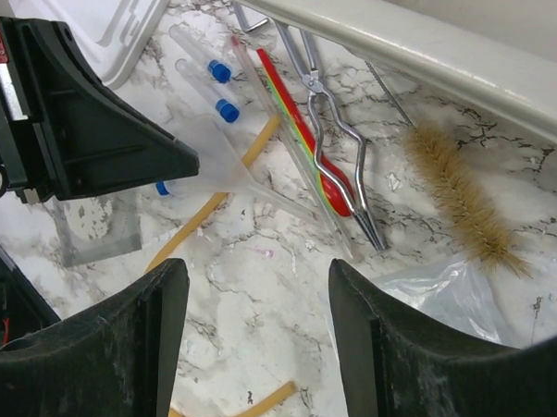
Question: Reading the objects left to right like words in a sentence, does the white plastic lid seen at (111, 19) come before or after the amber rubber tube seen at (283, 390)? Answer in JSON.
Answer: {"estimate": "before"}

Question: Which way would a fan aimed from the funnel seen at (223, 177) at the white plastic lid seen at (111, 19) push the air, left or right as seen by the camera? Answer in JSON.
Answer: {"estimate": "left"}

